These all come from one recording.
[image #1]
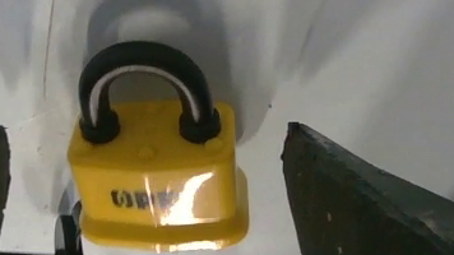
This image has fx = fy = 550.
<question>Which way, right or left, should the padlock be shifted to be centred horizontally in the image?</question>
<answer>right</answer>
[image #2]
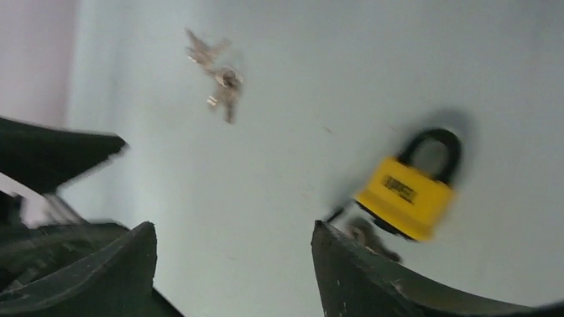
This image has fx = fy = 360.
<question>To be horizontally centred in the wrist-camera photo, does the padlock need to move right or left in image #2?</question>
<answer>left</answer>
